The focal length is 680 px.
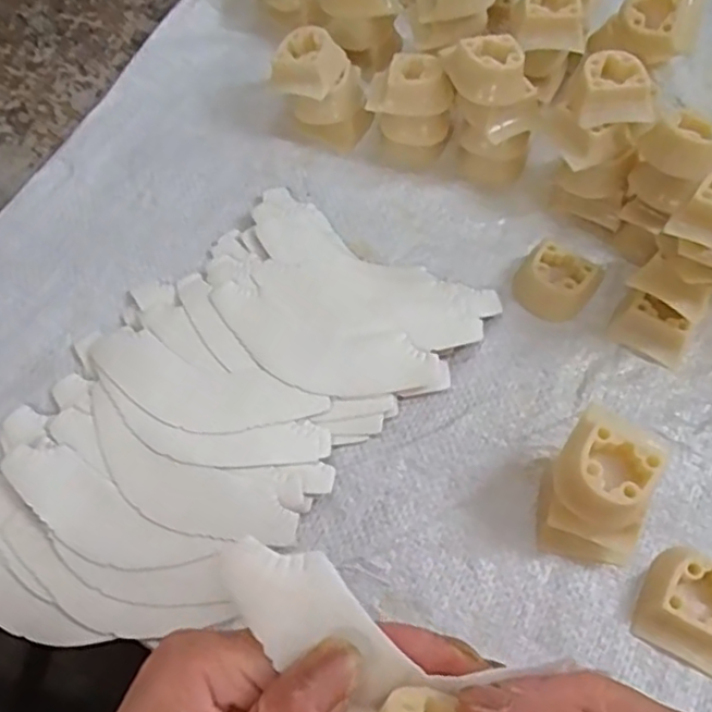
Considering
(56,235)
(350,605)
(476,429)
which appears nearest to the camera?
(350,605)

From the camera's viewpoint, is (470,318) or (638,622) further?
(470,318)

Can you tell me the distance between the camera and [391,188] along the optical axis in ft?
1.286

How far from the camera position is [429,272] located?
367 mm

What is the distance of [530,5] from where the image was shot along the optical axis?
377 mm

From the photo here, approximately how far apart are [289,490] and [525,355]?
0.448 feet

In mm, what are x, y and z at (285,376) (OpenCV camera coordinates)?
(-33, 10, 324)

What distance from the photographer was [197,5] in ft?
1.452

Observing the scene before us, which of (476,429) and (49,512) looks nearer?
(49,512)

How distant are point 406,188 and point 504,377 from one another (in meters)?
0.128

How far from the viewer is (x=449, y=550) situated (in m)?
0.300

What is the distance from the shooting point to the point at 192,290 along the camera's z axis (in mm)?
352

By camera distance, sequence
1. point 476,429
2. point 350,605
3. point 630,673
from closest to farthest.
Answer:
point 350,605
point 630,673
point 476,429

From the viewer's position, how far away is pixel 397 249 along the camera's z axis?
14.78 inches

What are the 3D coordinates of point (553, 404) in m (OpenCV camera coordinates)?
(0.096, 0.023, 0.330)

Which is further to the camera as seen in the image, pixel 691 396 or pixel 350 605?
pixel 691 396

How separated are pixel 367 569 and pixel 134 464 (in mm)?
112

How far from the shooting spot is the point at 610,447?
0.909ft

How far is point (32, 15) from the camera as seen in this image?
1.518ft

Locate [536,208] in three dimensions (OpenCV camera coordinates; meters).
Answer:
(0.102, -0.084, 0.387)

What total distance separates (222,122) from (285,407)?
0.198 m

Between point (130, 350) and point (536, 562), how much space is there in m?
0.214
